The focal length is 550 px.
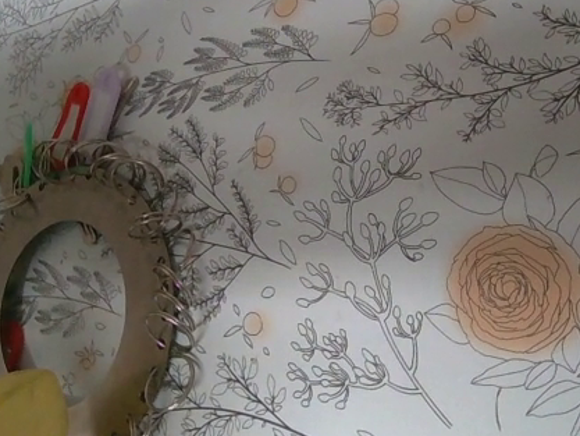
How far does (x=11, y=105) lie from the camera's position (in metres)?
0.32

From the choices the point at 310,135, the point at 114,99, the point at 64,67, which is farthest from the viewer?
the point at 64,67

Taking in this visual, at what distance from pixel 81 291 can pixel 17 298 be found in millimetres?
51

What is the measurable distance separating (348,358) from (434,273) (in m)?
0.04

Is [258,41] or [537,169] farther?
[258,41]

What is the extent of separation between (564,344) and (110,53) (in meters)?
0.24

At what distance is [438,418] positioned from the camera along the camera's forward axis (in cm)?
17.1

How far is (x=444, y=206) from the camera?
177mm

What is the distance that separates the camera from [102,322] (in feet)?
0.85

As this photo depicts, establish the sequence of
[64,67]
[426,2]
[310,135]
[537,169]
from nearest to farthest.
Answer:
[537,169] < [426,2] < [310,135] < [64,67]

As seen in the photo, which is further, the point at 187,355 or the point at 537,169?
the point at 187,355

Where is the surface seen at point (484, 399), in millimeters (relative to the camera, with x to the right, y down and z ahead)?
(59, 55, 164)

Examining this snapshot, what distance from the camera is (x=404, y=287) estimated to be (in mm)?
182

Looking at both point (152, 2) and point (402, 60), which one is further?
point (152, 2)

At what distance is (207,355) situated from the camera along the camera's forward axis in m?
0.22

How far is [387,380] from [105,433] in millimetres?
132

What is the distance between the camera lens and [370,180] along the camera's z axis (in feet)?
0.63

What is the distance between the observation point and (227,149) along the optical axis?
230mm

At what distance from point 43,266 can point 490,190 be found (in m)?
0.23

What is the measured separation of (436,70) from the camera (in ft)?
0.60

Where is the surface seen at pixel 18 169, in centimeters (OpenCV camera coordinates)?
(-14.9, -2.7, 30.6)

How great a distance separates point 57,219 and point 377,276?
17.1cm

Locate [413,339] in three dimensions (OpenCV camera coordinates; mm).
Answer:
(41, 39, 178)
